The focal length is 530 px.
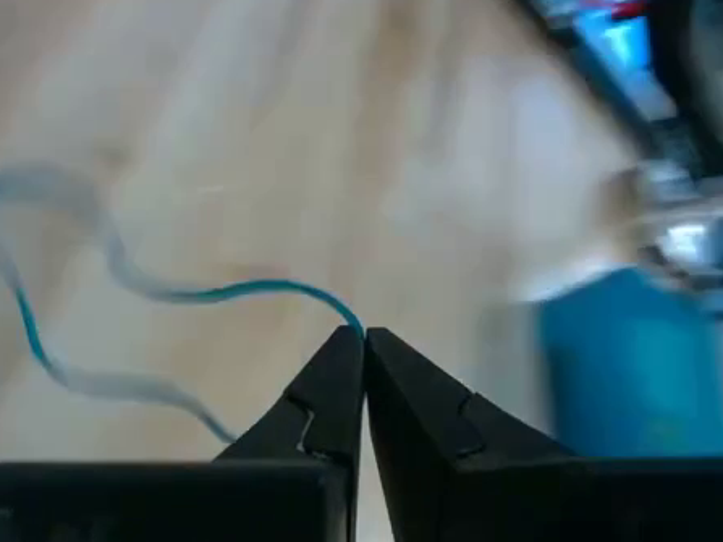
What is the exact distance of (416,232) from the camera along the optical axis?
1.012 feet

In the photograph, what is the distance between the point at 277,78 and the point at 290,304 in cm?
11.9

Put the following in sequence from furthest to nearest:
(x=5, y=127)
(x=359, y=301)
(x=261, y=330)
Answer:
(x=359, y=301) → (x=261, y=330) → (x=5, y=127)

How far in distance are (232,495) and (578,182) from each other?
1.668ft

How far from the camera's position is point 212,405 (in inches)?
7.68

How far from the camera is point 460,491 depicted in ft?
0.199

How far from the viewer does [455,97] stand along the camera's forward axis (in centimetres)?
38.4

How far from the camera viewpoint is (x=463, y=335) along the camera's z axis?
0.311 meters

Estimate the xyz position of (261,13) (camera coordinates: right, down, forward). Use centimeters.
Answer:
(-5.3, -13.6, 27.3)

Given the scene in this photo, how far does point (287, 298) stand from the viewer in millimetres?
233

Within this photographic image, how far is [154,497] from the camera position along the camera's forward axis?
0.108 feet

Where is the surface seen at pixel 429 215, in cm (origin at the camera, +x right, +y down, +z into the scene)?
(4.0, -3.3, 32.2)

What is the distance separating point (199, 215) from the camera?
0.214 meters

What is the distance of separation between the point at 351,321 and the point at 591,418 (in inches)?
6.99

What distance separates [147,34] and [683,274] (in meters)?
0.564

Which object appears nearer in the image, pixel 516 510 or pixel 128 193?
pixel 516 510

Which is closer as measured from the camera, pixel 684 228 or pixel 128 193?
pixel 128 193

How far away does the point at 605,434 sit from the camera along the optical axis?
1.058 ft

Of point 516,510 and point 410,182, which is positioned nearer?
point 516,510

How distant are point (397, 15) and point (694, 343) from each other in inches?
12.83

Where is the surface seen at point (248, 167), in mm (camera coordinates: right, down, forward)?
(-52, -48, 238)

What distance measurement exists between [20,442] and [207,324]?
0.074 meters

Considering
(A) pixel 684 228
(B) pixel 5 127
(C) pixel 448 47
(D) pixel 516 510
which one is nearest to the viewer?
(D) pixel 516 510
